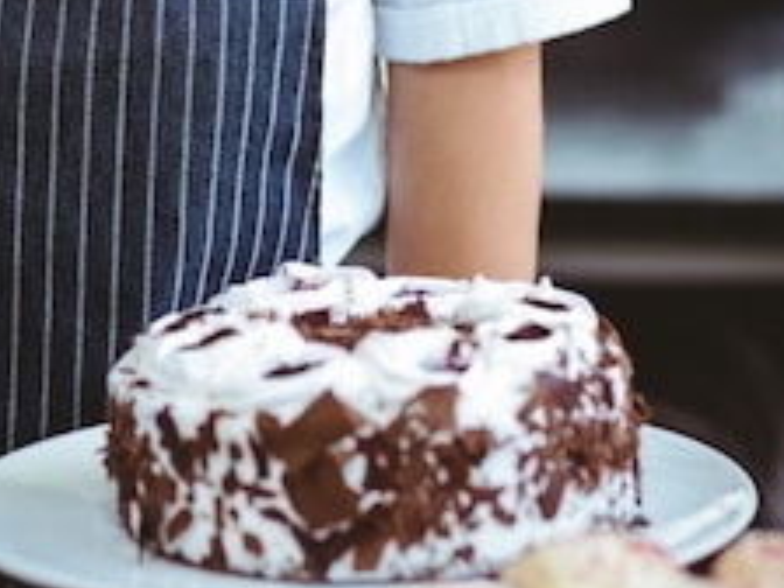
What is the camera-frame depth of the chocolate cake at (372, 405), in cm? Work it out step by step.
Edges: (107, 425), (639, 425)
Real span parallel to the image plane ≈ 21.6 cm
Span in pixels = 639 - 107 = 532 px
Focal length ≈ 3330 px
Depth = focal length × real span / span in pixels = 3330 × 21.6 / 532 = 135.2 cm
